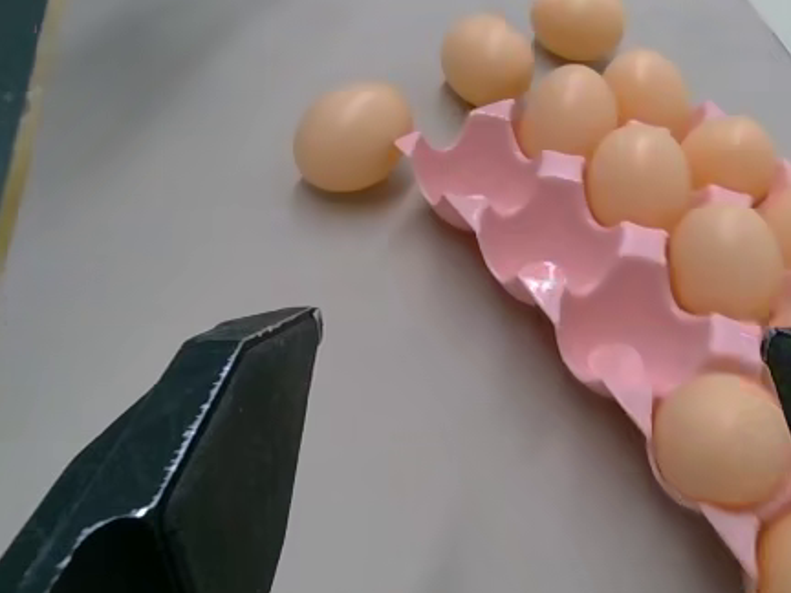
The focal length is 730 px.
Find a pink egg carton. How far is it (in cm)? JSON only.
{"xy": [597, 279], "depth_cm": 24.7}
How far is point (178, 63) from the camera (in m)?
0.33
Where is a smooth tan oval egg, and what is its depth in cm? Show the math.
Location: (345, 140)
Endpoints: (295, 137), (401, 137)
Span in pixels = 401 − 295 = 106 px
Physical span ≈ 4.0 cm
Distance = focal length × physical span / span in pixels = 730 × 4.0 / 106 = 27.5 cm
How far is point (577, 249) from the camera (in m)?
0.26
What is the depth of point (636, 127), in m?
0.27
